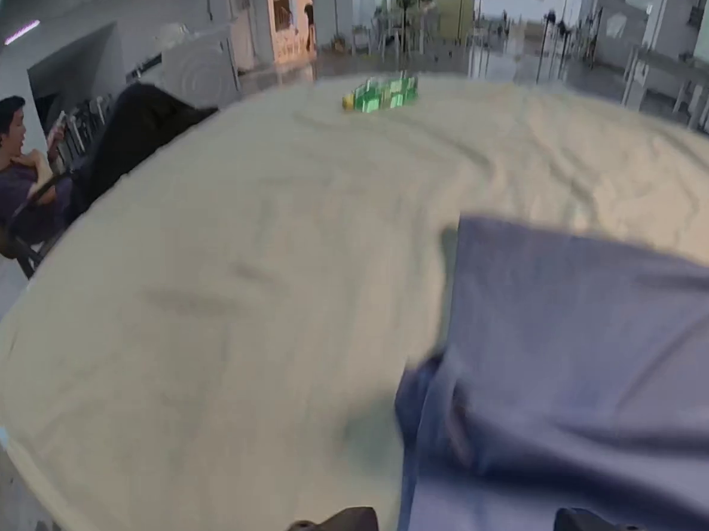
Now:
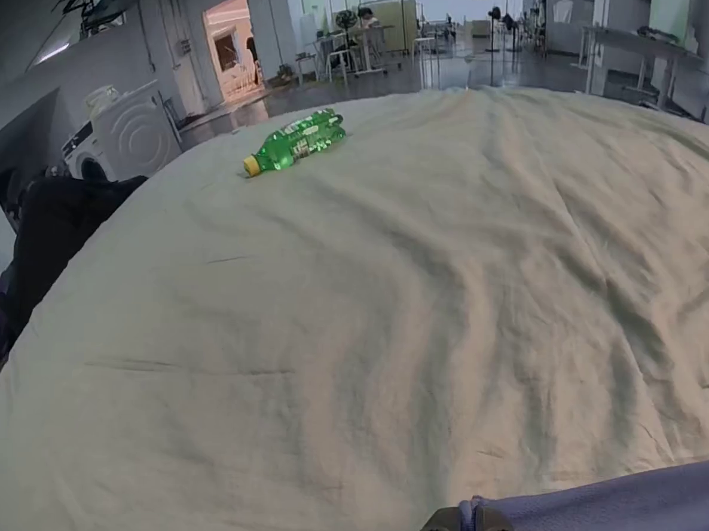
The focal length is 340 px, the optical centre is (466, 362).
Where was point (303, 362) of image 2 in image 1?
[406, 183]
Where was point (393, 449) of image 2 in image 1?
[455, 211]
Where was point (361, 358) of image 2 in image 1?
[440, 184]
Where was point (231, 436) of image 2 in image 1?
[359, 203]
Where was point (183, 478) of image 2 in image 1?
[320, 218]
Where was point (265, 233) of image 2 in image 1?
[370, 136]
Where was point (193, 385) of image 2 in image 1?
[328, 188]
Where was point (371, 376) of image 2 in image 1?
[445, 190]
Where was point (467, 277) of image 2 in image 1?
[499, 167]
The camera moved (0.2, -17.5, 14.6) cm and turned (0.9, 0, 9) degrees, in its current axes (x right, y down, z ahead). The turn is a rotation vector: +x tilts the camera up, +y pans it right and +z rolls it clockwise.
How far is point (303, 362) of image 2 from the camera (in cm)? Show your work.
Match in image 1: (406, 183)
Lens distortion: too large to triangulate
Estimated depth ≈ 18.5 cm
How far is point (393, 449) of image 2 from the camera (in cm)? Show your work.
Match in image 1: (455, 211)
Lens distortion: too large to triangulate
Estimated depth ≈ 15.5 cm
